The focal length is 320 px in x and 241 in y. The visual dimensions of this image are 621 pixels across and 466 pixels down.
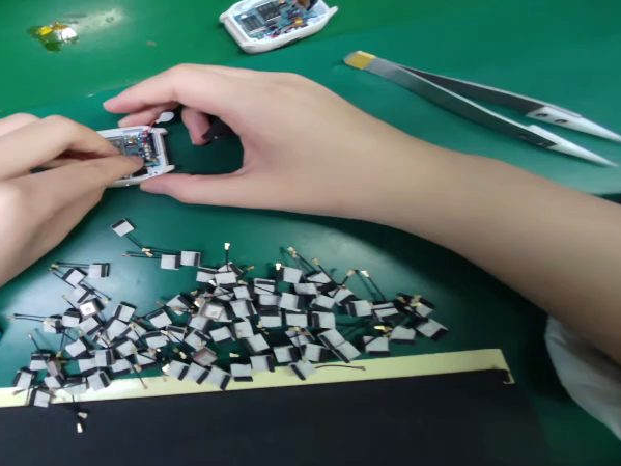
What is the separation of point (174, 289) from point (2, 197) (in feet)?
0.343

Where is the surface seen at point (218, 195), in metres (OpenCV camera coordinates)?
(-0.033, -0.019, 0.133)

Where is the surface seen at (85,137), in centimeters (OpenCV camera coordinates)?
(-7.4, -4.6, 9.4)

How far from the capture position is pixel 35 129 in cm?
7.7

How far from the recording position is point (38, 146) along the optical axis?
0.077 meters

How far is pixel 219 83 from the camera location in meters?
0.107

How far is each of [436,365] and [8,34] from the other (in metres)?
0.308

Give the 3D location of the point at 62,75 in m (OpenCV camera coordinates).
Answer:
(-0.125, -0.119, 0.135)

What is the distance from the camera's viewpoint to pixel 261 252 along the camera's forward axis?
16.4 centimetres

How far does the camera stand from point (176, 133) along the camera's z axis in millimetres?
151

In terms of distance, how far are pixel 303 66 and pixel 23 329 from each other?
0.232 m

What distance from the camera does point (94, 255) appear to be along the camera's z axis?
0.448 feet

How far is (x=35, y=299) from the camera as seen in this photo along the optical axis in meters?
0.125

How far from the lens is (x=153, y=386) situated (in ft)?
0.455

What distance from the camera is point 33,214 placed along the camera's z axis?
0.071 metres
